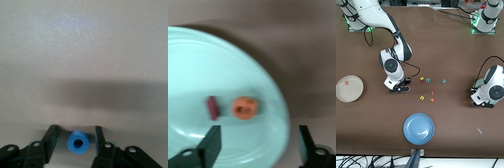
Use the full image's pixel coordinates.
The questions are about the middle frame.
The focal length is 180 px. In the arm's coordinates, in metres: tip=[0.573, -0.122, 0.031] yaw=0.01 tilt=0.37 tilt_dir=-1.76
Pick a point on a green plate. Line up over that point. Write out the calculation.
Green plate: pixel (168, 67)
Where the gripper would land: (262, 114)
Error right in the picture: about -0.092 m
Error up in the picture: about 0.051 m
Picture right, in the arm's axes = (cos(yaw), sin(yaw)) = (cos(0.01), sin(0.01)) = (1.000, 0.010)
Picture up, in the arm's axes = (-sin(yaw), cos(yaw)) = (-0.010, 1.000)
Move = error right * picture right + error up * picture up = -0.092 * (1.000, 0.010) + 0.051 * (-0.010, 1.000) = (-0.093, 0.050) m
New position = tip + move = (0.573, -0.122) + (-0.093, 0.050) = (0.480, -0.072) m
Distance to move = sqrt((-0.093)^2 + 0.050^2) = 0.106 m
Already lined up (within 0.02 m)? 0.106 >= 0.02, so no
